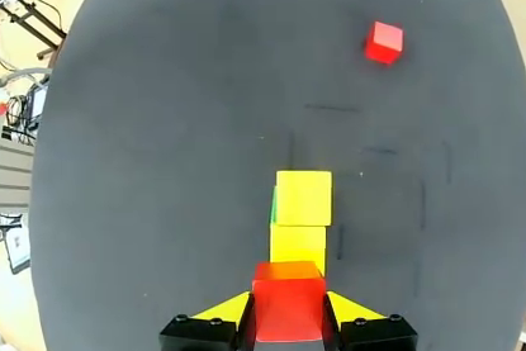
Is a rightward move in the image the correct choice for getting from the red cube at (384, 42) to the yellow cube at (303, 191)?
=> no
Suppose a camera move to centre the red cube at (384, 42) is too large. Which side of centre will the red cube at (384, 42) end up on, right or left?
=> left
